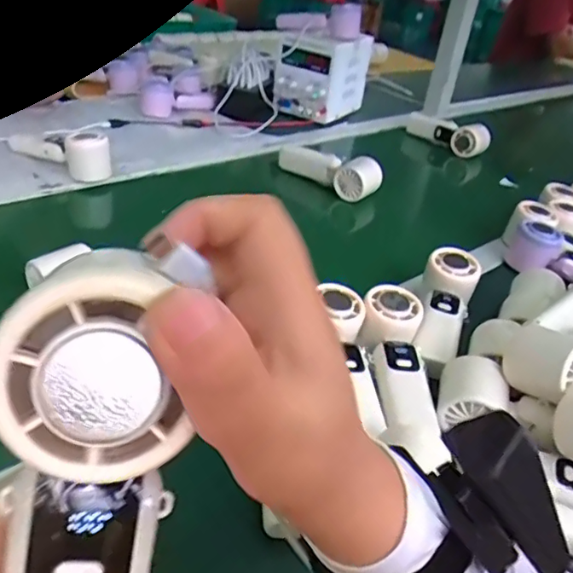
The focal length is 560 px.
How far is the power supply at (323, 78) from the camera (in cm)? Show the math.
Opposite edges: (274, 78), (366, 78)
True span ≈ 19.5 cm
Span in the image = 366 - 274 = 92 px
Depth = focal length × true span / span in the image = 560 × 19.5 / 92 = 118.7 cm
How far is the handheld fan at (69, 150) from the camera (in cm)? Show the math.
Opposite edges: (8, 145), (109, 142)
True span ≈ 14.2 cm
Span in the image = √((109 - 8)² + (145 - 142)²) = 101 px
Depth = focal length × true span / span in the image = 560 × 14.2 / 101 = 78.7 cm
